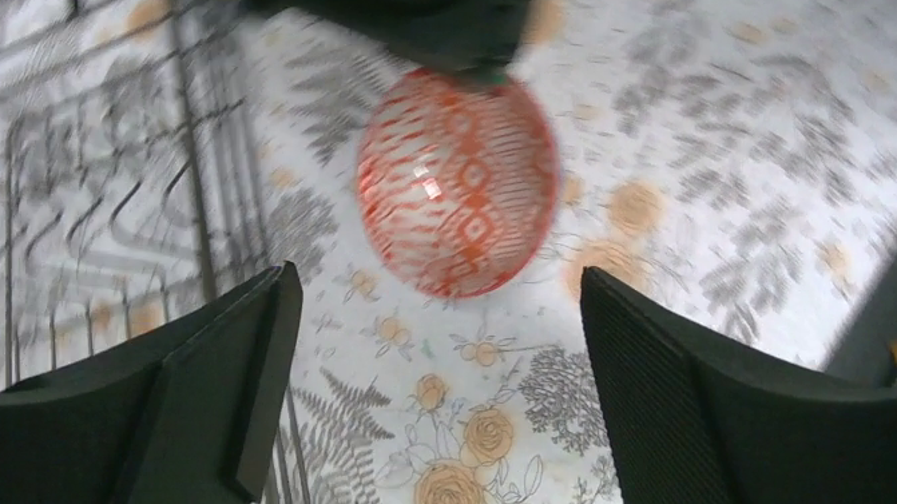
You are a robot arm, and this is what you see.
**Rotating the image by a half turn, which half holds the dish rack @ (82, 219), right or left?**
right

**After exchanging the two side halves of this picture, would the left half contain the part of the dish rack @ (82, 219)?**
no

